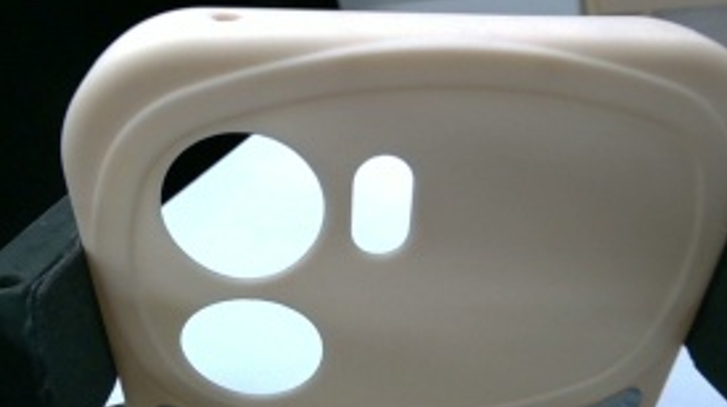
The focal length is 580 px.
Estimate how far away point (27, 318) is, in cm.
6.1
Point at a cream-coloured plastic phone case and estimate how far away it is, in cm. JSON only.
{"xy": [564, 125], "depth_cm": 6.5}
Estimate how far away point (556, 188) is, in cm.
6.9
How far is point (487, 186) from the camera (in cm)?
6.9
